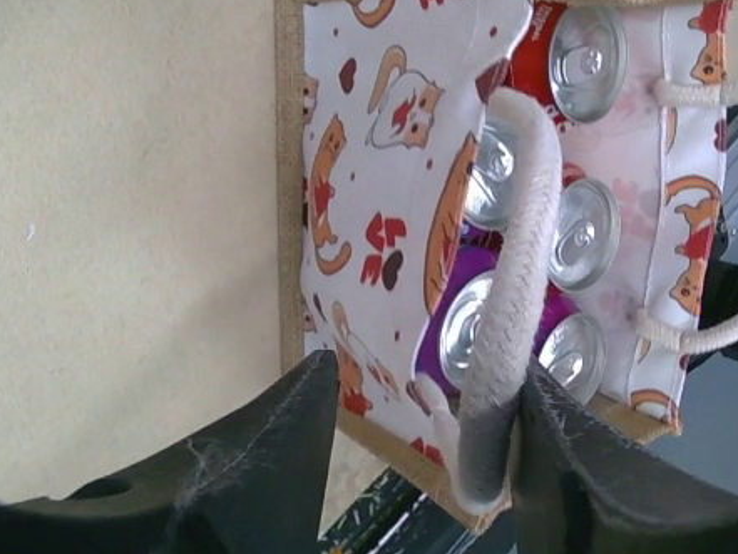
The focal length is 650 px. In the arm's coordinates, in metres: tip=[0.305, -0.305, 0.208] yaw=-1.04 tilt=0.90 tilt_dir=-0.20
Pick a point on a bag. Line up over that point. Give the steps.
Bag: at (394, 51)
Spot straight below the gripper: (160, 241)
Offset right in the picture: about 0.063 m
Offset up in the picture: about 0.079 m
Picture right, in the arm's axes = (cos(yaw), sin(yaw)) = (cos(-1.04), sin(-1.04)) = (0.506, -0.862)
Picture up, in the arm's axes = (-sin(yaw), cos(yaw)) = (0.862, 0.506)
Move = offset right * picture right + offset up * picture up = 0.063 * (0.506, -0.862) + 0.079 * (0.862, 0.506) = (0.100, -0.014) m
Target = tip + move = (0.305, -0.305) + (0.100, -0.014) = (0.405, -0.319) m
Length of the move = sqrt(0.100^2 + (-0.014)^2) = 0.101 m
Lined up already (within 0.02 m)? 0.101 >= 0.02, so no
